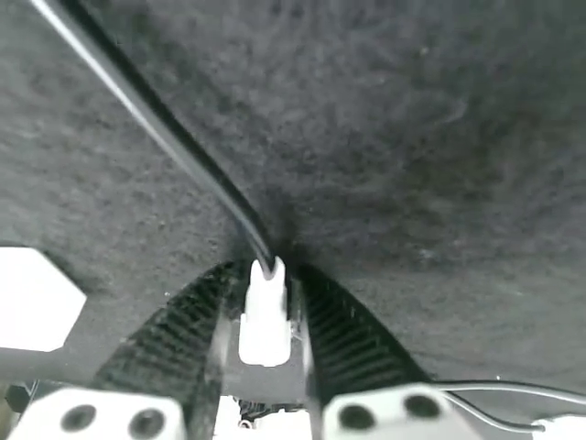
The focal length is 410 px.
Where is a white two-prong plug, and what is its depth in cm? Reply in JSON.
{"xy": [264, 321], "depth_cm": 11.5}
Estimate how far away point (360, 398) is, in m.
0.078
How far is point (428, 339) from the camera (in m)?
0.153
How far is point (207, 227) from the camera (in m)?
0.109
